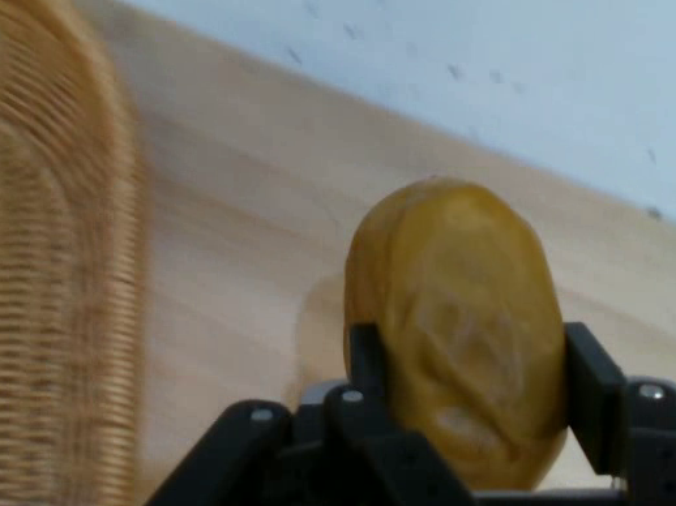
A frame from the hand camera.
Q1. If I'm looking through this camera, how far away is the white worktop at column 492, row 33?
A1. 0.378m.

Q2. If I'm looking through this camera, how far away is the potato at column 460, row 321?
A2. 0.167m.

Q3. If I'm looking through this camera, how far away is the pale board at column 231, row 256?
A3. 0.338m.

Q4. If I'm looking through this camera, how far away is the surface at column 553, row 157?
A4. 0.356m.

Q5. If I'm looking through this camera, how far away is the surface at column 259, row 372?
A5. 0.320m.

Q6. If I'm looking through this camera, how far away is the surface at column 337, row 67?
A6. 0.377m.

